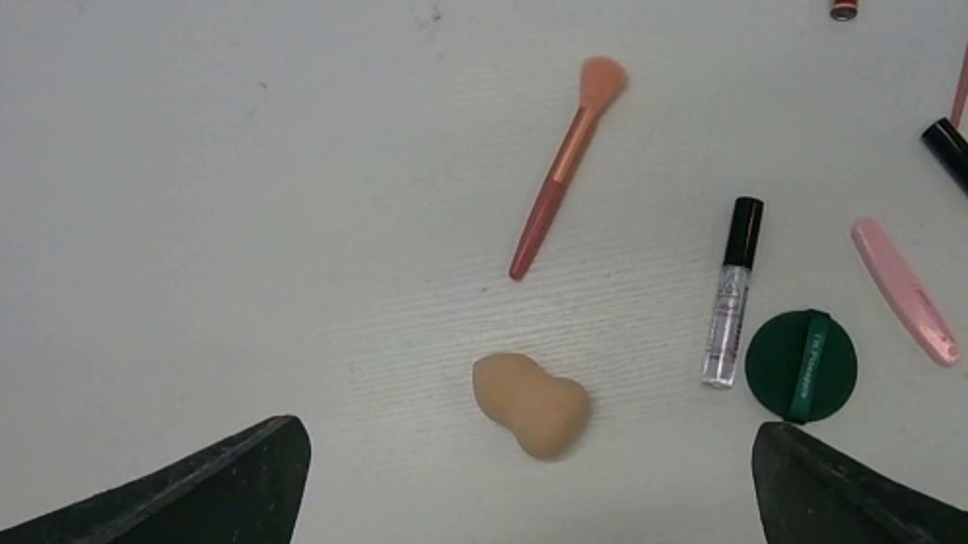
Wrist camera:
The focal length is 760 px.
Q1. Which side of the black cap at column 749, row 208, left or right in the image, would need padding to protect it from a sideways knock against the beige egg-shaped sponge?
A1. left

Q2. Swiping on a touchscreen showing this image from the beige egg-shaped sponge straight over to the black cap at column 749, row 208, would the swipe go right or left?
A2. right

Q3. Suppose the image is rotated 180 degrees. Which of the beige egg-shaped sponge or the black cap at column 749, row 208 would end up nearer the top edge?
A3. the beige egg-shaped sponge

